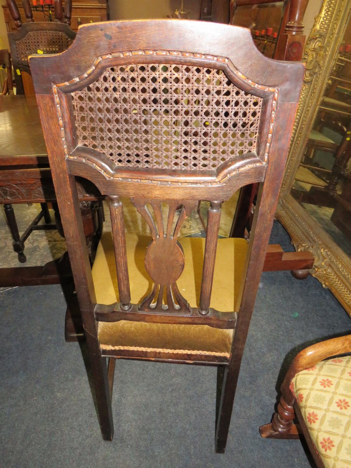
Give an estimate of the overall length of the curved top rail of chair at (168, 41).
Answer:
46.9 cm
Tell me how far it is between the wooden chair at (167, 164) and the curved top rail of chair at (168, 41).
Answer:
23.4 cm
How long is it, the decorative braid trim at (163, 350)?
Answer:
35.9 cm
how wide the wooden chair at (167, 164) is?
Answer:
45.4 cm
